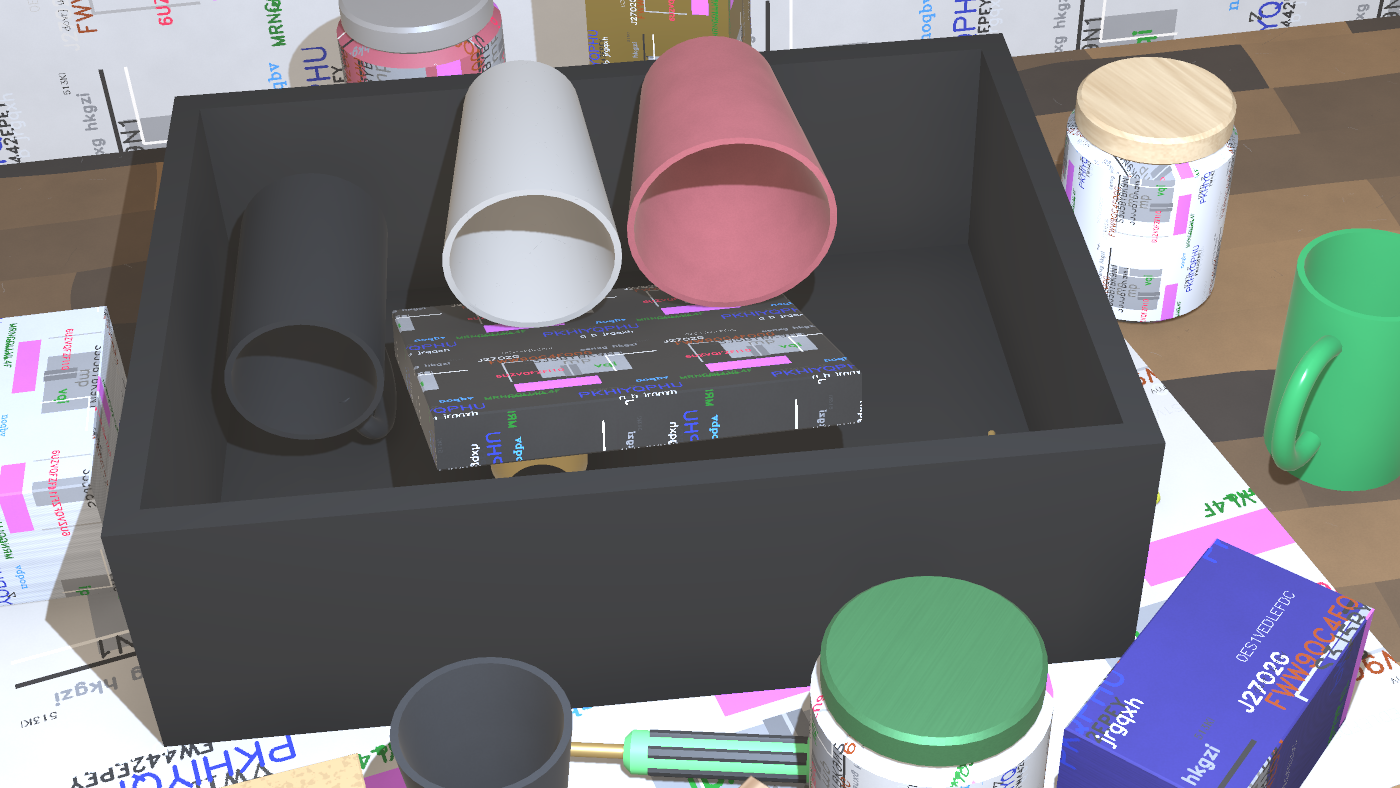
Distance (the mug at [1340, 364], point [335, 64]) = 0.72 m
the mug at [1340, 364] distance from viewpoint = 0.90 m
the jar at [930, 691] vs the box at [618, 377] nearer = the jar
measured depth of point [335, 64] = 1.36 m
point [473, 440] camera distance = 0.82 m
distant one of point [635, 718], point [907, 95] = point [907, 95]
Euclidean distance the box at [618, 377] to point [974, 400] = 0.22 m
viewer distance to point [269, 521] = 0.78 m
